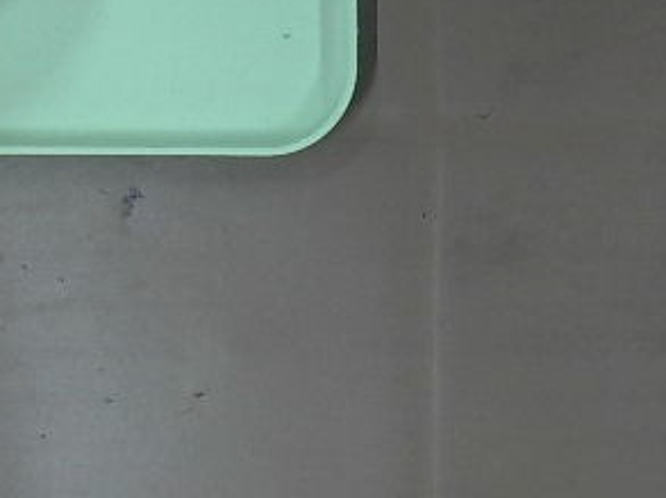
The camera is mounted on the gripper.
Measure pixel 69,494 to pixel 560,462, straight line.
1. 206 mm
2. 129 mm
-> 1. 206 mm
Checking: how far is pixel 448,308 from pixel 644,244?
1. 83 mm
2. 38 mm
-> 1. 83 mm
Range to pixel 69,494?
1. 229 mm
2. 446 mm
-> 2. 446 mm
